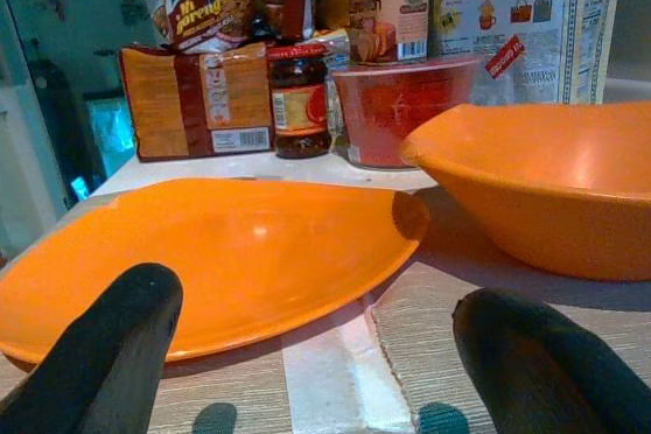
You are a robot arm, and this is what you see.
Q: how long the dark jar is? (Unit: inches) Reply in plain English.
A: 4.3 in end to end.
Q: Which is more close to camera, the orange plate at (268, 256) or the brown packet at (195, 104)? Reply in plain English.
A: The orange plate, I think.
Q: Of the two, the bowl at (387, 100) and the dark jar, which is closest to the camera? Reply in plain English.
A: The closer one is the bowl.
Q: In the real world, how wide is the dark jar? (Unit: inches) Reply in plain English.
A: I'd put it at 2.2 in.
